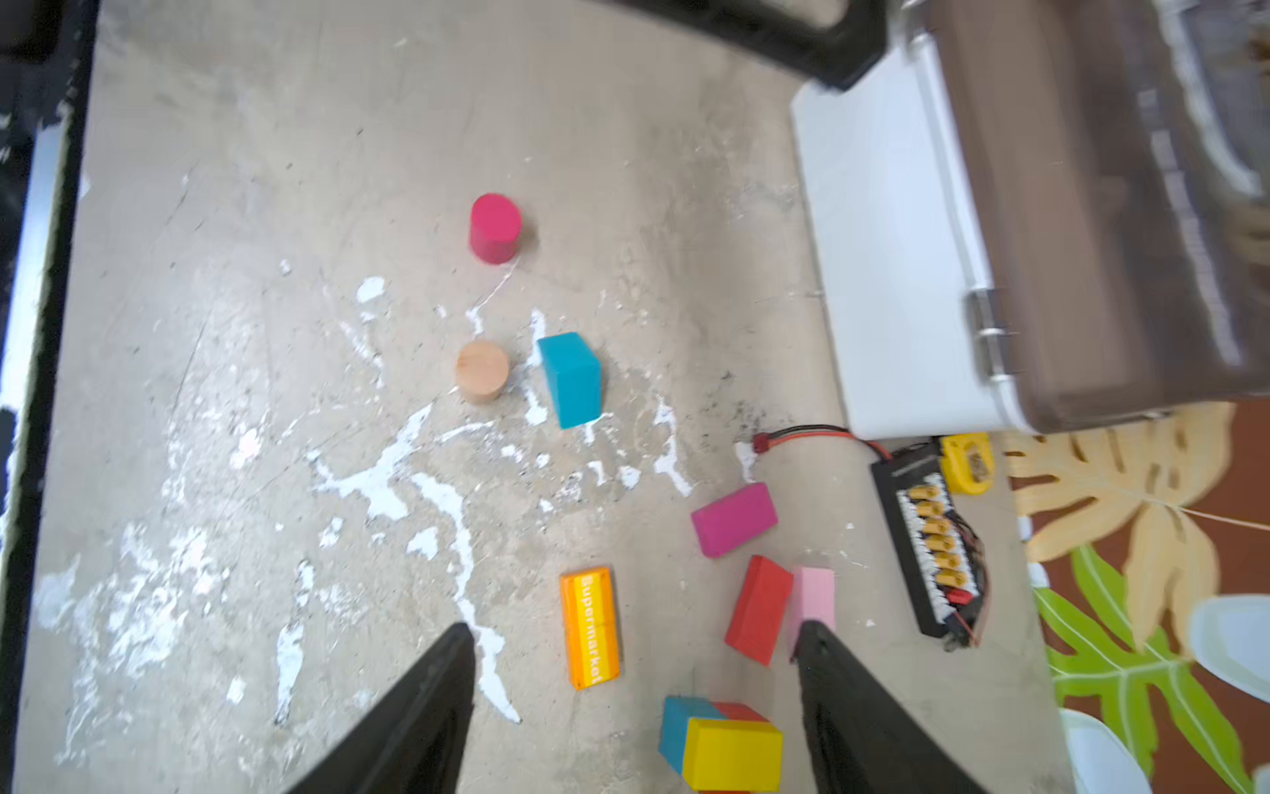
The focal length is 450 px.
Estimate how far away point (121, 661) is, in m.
0.198
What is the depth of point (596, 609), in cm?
26.5
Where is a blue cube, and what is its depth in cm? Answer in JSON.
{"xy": [680, 722], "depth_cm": 26.5}
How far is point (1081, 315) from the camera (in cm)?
23.4
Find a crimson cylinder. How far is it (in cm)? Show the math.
Pixel: (495, 227)
Endpoints: (470, 227), (522, 231)
Apparent size = √((522 - 470)² + (231 - 227)²) = 52 px
Physical size ≈ 3.0 cm
Depth = focal length × physical size / apparent size = 450 × 3.0 / 52 = 26.0 cm
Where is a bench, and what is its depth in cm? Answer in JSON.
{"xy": [240, 206], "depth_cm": 24.6}
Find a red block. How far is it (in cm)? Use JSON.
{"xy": [738, 712], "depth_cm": 28.4}
